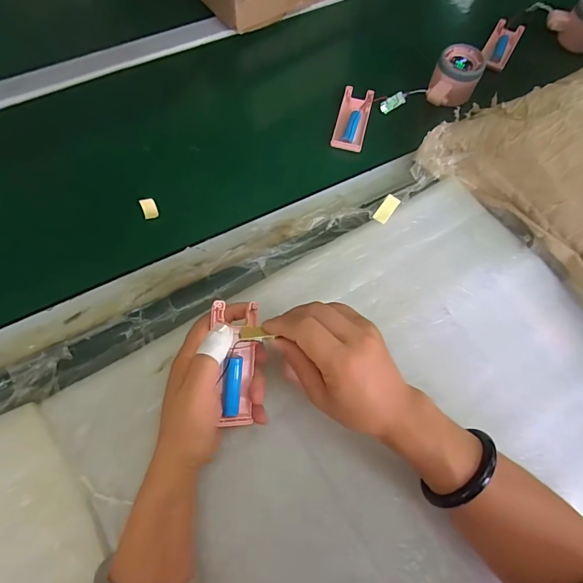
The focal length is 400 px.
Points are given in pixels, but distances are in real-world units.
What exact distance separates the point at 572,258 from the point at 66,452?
0.514 metres

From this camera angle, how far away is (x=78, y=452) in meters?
0.351

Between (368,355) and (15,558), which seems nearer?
(368,355)

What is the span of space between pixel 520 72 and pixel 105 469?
2.566ft

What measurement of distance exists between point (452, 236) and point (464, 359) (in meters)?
0.138

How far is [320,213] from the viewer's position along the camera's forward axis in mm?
465

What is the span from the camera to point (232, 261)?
1.397ft

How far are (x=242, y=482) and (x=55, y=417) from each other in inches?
7.04

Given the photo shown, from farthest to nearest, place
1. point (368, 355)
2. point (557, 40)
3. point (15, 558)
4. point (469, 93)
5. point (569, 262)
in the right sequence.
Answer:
point (557, 40) > point (469, 93) > point (569, 262) > point (15, 558) > point (368, 355)

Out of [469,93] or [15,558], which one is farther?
[469,93]

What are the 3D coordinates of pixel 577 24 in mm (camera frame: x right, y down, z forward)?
(408, -381, 571)

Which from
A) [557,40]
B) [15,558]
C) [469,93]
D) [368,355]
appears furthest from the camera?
[557,40]

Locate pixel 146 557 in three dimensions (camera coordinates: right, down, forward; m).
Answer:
(-0.099, 0.181, 0.271)

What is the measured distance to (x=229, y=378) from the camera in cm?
33.0

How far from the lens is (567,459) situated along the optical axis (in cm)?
36.3

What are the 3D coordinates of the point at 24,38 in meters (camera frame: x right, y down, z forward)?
(-0.498, -0.472, 0.746)

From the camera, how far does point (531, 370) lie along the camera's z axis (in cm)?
39.1

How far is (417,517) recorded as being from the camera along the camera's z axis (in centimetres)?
34.9

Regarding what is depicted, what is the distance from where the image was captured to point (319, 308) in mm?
299

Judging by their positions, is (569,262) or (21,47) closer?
(569,262)

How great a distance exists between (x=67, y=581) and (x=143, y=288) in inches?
9.95

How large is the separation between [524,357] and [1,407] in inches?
19.62

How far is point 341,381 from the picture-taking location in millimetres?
274
